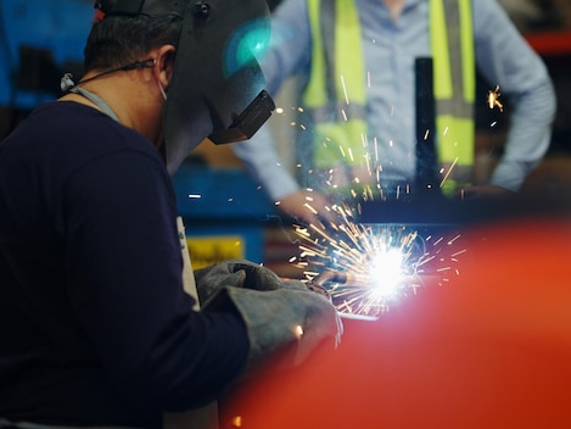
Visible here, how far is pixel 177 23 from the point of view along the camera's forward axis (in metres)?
1.30

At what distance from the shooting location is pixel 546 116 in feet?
9.23

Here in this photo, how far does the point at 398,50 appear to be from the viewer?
111 inches

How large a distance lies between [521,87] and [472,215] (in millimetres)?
1351

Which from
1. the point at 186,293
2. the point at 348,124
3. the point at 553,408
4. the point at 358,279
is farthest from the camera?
the point at 348,124

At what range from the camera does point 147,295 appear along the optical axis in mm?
1068

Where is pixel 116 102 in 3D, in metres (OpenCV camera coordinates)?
(-0.25, -0.17, 1.29)

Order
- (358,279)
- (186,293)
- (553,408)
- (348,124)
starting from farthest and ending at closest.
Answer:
(348,124), (358,279), (553,408), (186,293)

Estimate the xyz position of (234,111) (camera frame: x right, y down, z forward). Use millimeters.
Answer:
(-85, -171, 1433)

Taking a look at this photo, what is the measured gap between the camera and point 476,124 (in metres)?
2.80

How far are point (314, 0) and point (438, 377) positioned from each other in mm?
1629

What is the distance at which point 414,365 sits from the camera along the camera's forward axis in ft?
4.86

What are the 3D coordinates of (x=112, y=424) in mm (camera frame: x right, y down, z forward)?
(-239, 290, 1191)

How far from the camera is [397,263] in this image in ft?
5.63

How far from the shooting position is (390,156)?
2.55m

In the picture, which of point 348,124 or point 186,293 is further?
point 348,124

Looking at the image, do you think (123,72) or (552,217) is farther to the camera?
(552,217)

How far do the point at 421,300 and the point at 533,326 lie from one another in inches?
8.1

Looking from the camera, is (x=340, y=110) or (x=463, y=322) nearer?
(x=463, y=322)

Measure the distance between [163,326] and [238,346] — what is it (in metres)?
0.15

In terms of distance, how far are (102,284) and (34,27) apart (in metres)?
2.11

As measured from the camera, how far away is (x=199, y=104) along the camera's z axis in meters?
1.35

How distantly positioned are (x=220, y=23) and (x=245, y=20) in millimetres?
68
